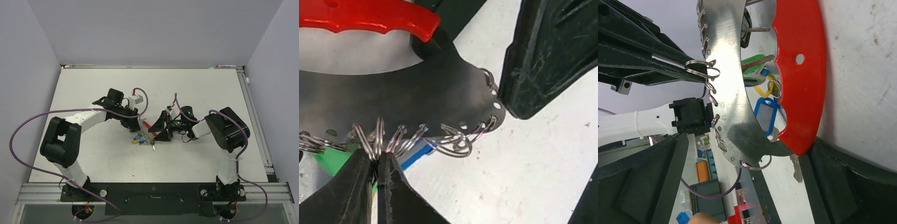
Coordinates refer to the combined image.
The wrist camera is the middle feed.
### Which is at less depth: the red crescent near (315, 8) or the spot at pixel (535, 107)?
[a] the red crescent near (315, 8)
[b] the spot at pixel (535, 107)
b

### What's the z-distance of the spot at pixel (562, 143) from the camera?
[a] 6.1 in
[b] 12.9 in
b

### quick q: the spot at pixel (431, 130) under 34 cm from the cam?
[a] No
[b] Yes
b

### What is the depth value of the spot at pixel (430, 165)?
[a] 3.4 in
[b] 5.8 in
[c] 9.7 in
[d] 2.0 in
c

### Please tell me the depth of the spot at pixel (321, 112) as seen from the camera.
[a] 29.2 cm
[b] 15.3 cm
b

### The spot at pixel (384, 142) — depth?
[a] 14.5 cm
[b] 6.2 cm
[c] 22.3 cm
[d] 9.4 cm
a

